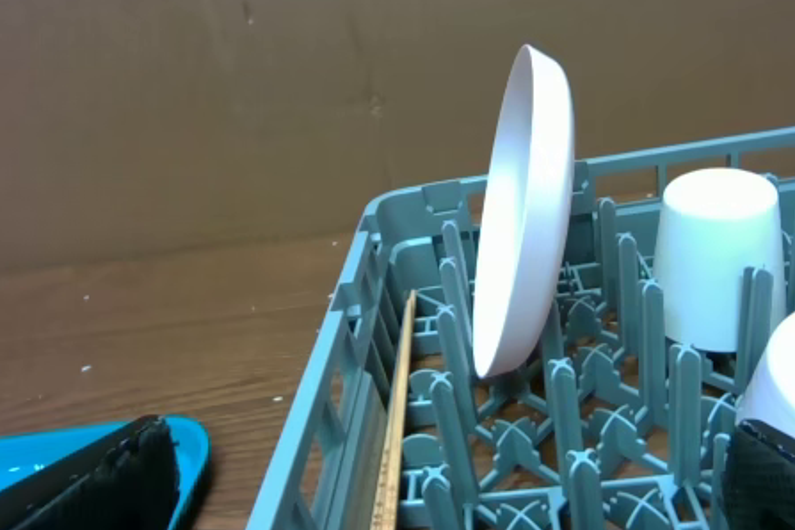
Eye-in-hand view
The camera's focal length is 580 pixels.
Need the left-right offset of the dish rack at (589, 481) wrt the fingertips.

right by 2.1 inches

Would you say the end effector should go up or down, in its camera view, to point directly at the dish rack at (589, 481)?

down

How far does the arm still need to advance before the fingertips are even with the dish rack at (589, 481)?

about 3.4 inches

